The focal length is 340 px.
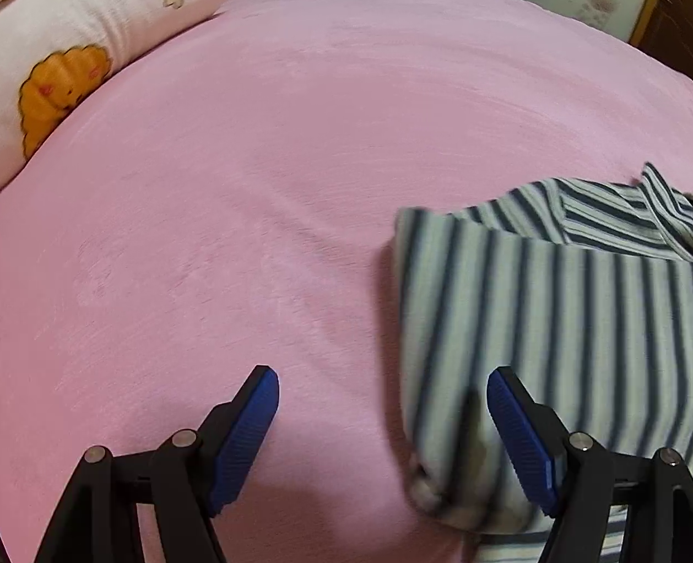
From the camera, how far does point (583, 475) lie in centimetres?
5.2

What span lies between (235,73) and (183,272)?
25.6 cm

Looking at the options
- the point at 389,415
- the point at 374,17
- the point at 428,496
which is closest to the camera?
the point at 428,496

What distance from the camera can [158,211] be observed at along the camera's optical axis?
197 millimetres

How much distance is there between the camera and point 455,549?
100mm

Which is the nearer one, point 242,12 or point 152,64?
point 152,64

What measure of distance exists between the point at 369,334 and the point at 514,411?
0.08m

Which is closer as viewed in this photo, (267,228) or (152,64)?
(267,228)

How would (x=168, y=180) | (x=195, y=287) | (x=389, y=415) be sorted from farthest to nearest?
(x=168, y=180) > (x=195, y=287) > (x=389, y=415)

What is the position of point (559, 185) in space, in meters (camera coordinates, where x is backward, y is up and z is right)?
(-0.186, 0.064, 0.139)

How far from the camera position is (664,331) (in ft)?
0.42

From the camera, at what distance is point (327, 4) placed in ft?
1.61

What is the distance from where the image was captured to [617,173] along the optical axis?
0.22 m

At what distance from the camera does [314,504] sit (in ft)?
0.37

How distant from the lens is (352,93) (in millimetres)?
266

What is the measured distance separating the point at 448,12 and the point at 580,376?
2.208 feet

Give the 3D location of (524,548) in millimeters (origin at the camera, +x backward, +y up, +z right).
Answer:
(-93, -112, 70)

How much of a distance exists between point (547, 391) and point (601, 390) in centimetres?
3.3

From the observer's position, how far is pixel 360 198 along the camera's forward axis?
0.20m

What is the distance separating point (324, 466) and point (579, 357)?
124mm

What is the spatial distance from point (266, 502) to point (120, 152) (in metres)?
0.29

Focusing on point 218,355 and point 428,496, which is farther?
point 218,355

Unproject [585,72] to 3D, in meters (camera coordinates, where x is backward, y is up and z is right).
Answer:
(-0.363, 0.339, 0.373)
